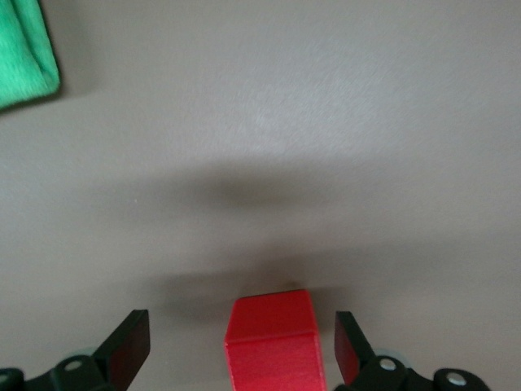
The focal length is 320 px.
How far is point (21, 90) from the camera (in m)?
0.181
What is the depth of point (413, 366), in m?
0.210
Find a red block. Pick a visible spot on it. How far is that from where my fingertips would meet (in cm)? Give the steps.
Where the fingertips would meet: at (243, 318), depth ≈ 16.4 cm
Red block: at (272, 342), depth ≈ 16.2 cm
Forward = object depth - fingertip depth = 16.2 - 16.4 = -0.2 cm
Right of the fingertips ≈ 1.5 cm
Down from the fingertips ≈ 1.2 cm
Distance = sqrt(forward^2 + right^2 + down^2) = sqrt((-0.2)^2 + 1.5^2 + 1.2^2) = 1.9 cm
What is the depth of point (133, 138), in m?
0.195
